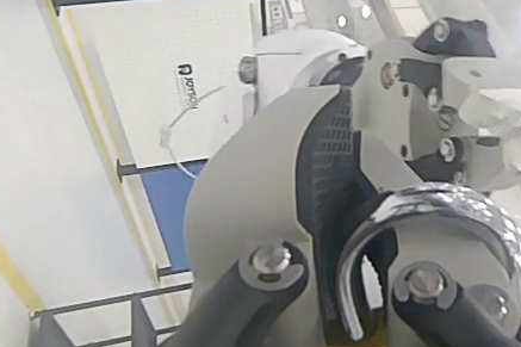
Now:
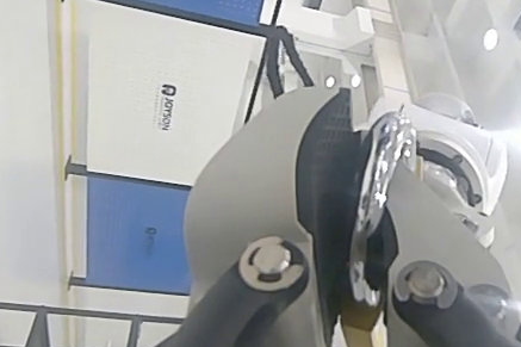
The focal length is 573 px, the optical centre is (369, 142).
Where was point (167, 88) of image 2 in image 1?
[183, 68]
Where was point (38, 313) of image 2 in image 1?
[133, 300]
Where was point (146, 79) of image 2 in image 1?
[160, 65]
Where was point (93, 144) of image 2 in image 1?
[134, 142]
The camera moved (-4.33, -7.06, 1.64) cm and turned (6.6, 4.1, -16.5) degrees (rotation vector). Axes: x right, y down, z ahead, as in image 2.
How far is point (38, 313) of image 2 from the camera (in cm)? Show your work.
In image 1: (133, 300)
Lens distortion: too large to triangulate
Depth by eye ≈ 211.2 cm
